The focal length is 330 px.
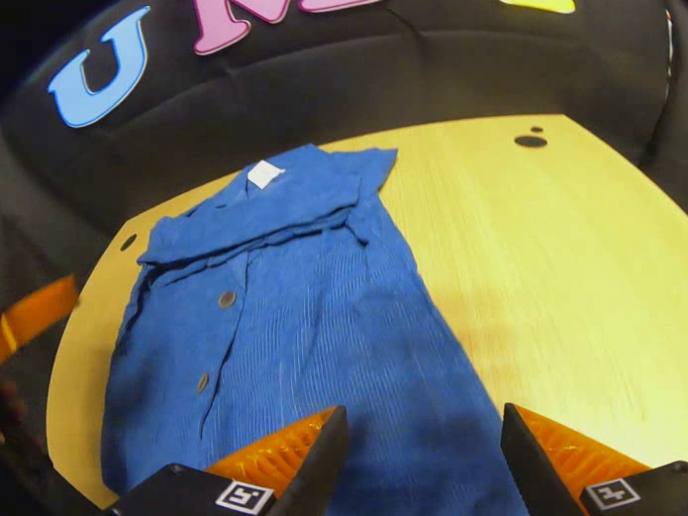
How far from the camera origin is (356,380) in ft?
0.747

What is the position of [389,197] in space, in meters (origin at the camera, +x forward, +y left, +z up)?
(0.406, -0.057, 0.090)

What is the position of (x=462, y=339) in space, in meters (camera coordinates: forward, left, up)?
(0.230, -0.093, -0.073)

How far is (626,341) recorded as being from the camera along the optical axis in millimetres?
170

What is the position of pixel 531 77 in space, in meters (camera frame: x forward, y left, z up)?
(0.430, -0.316, 0.406)

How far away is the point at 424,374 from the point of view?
0.213m

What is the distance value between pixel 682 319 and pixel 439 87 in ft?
1.811

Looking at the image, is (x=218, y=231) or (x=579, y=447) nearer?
(x=579, y=447)

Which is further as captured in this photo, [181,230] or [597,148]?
[181,230]

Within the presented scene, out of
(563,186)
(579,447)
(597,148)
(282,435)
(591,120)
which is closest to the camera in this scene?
(579,447)

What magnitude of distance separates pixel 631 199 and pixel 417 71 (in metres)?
0.421

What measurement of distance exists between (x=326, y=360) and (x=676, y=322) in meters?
0.321

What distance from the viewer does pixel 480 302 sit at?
0.816 feet

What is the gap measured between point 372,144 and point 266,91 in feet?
0.789

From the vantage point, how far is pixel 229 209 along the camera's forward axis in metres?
0.523

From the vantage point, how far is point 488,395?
185mm

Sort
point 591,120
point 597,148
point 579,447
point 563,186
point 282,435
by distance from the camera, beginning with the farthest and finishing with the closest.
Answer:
point 591,120, point 597,148, point 563,186, point 282,435, point 579,447

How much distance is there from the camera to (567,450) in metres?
0.074

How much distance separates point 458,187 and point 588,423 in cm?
33.5

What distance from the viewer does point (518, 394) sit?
18.0 centimetres

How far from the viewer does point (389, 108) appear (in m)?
0.539

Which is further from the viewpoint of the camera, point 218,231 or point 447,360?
point 218,231

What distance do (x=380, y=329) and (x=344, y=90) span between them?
0.491 meters
